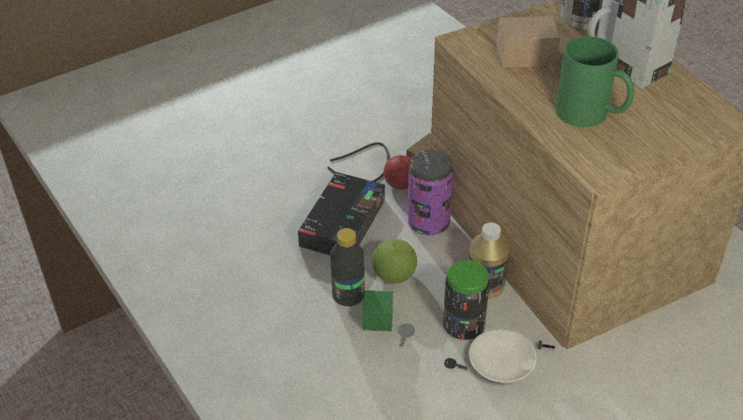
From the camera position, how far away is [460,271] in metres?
1.58

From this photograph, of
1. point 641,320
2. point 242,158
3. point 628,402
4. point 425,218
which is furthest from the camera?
point 242,158

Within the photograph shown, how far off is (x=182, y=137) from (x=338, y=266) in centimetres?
56.3

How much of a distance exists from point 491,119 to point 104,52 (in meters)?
1.02

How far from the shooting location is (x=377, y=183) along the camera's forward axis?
185.7 centimetres

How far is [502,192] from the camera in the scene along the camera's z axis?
5.371ft

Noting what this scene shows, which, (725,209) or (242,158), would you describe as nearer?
(725,209)

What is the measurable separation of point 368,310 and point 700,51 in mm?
2370

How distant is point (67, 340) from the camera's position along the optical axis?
2622mm

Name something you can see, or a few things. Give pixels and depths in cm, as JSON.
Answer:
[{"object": "jar", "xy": [429, 192], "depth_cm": 173.6}, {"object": "mug", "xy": [590, 82], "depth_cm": 144.5}]

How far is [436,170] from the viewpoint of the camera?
5.656 ft

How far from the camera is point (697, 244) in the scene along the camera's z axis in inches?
63.39

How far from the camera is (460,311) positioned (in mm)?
1585

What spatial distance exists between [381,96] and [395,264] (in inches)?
21.56

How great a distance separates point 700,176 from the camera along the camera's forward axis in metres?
1.49

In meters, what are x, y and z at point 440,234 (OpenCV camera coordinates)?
(0.124, 0.045, 1.815)

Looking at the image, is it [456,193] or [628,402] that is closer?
[628,402]

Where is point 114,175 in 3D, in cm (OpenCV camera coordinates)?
(-49.6, -6.7, 194.2)
